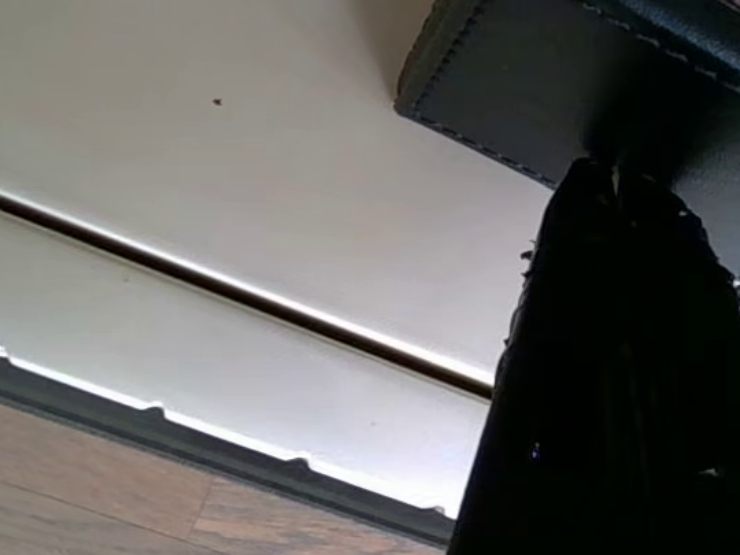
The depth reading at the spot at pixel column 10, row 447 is fifty-three centimetres.
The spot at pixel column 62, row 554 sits fifty-three centimetres from the camera.
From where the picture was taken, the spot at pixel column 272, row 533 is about fifty-four centimetres away.
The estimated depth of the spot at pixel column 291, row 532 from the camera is fifty-four centimetres.
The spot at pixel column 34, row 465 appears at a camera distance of fifty-three centimetres.
